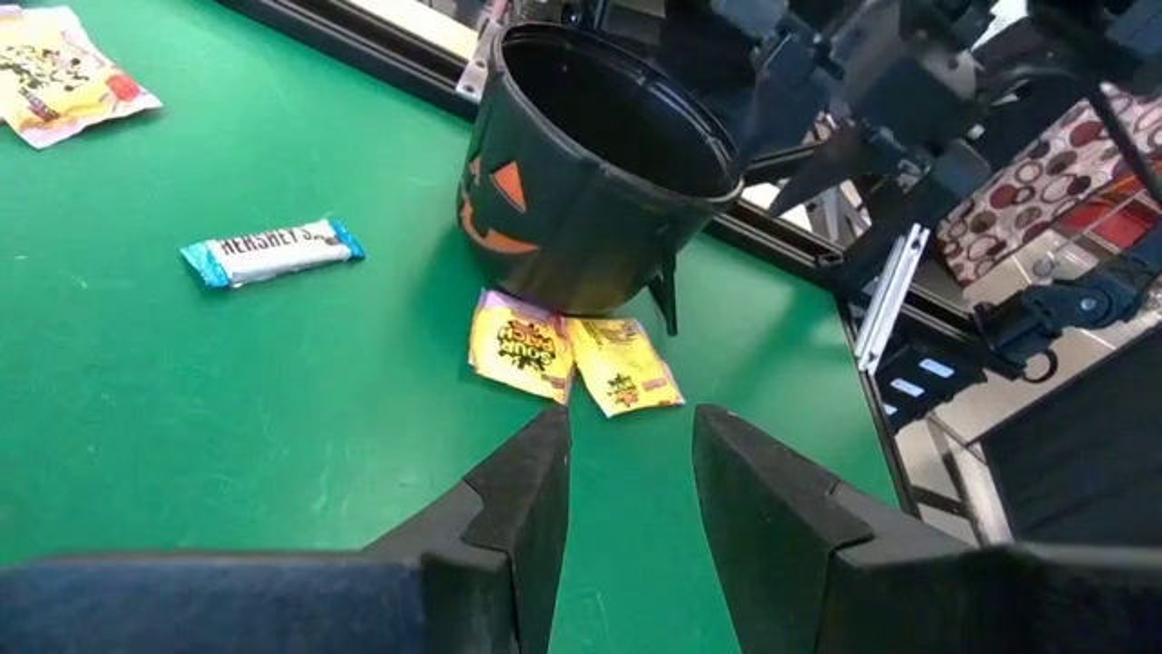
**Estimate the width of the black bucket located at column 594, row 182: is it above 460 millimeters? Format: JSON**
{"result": false}

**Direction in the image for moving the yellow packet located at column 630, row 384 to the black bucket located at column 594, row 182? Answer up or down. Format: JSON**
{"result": "up"}

